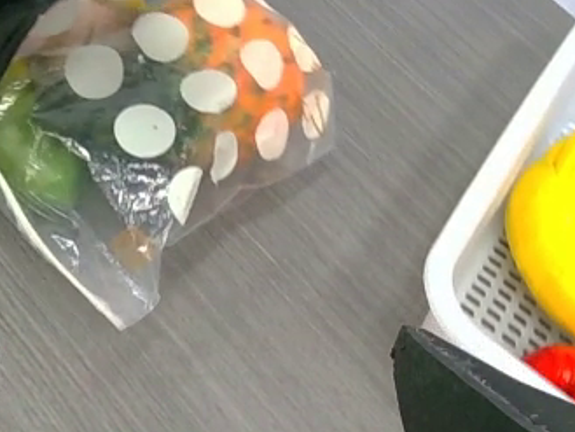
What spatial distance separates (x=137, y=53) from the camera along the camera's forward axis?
34.6cm

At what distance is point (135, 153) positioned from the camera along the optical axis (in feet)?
1.084

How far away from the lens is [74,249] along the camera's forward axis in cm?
32.0

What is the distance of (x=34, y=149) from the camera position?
317mm

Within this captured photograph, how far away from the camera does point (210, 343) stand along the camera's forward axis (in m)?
0.388

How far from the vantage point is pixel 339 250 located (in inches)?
17.70

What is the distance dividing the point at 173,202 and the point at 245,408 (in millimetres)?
124

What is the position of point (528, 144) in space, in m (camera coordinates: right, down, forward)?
(0.138, -0.041, 0.418)

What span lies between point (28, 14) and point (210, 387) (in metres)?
0.217

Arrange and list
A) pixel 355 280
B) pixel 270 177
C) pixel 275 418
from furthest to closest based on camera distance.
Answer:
pixel 355 280
pixel 270 177
pixel 275 418

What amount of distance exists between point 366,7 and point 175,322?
330 mm

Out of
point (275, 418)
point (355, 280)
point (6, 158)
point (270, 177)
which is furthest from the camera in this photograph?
point (355, 280)

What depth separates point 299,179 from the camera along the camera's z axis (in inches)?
18.52

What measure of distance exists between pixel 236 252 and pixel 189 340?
67 mm

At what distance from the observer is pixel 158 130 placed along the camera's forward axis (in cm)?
33.7

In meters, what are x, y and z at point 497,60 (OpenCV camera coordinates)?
(0.172, -0.128, 0.600)

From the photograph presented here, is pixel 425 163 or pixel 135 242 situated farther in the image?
pixel 425 163

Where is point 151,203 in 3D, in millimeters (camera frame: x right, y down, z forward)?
(-67, -6, 331)

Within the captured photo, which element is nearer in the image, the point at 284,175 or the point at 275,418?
the point at 275,418

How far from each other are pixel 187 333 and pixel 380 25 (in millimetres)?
322

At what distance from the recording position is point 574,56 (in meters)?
0.454

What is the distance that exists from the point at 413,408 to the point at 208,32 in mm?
271
